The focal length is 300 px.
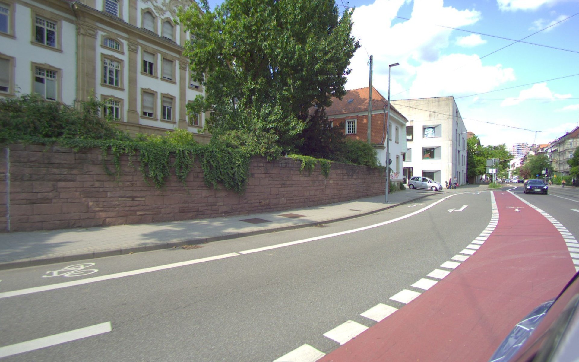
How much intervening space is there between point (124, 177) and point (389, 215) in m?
10.7

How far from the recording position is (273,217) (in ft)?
37.3

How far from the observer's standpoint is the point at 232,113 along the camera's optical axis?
16372 mm

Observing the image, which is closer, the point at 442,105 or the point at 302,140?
the point at 302,140

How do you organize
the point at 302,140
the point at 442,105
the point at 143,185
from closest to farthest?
the point at 143,185, the point at 302,140, the point at 442,105

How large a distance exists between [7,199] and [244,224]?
6.27 meters

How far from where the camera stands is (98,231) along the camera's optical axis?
8.13 meters

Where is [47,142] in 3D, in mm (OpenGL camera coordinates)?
(-6487, 925, -8164)

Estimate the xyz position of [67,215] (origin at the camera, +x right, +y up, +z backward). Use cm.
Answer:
(-616, -102, -845)

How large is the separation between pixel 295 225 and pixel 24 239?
7.24 metres

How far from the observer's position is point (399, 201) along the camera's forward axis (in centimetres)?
1940

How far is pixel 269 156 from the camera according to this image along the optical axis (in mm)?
12801

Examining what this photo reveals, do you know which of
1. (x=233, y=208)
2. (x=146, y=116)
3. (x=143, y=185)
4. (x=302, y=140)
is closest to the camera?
(x=143, y=185)

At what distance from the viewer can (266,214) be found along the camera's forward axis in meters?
12.1

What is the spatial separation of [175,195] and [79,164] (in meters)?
2.85

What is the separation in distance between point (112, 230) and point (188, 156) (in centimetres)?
333

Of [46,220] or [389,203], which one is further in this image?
[389,203]

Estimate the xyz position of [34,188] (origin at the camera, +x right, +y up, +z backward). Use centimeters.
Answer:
(-677, -28, -807)

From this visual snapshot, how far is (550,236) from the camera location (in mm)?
8180

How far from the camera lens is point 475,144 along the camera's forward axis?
74.6 m

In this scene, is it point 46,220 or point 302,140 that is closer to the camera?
point 46,220

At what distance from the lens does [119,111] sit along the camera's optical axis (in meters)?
28.8

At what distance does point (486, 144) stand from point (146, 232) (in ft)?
276
